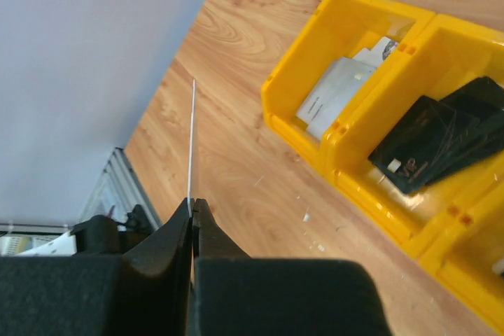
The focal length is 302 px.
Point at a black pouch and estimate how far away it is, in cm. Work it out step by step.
Location: (435, 144)
Endpoints: (400, 120), (443, 157)
Apparent size = sqrt((443 - 400)^2 + (157 - 120)^2) = 57 px
True size: about 5.5 cm
Depth = focal length * true size / apparent size = 302 * 5.5 / 57 = 29.1 cm
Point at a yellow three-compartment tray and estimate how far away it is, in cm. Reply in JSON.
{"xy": [362, 189], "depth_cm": 30.4}
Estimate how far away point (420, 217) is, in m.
0.297
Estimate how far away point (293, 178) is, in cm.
41.3
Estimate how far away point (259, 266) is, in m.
0.033
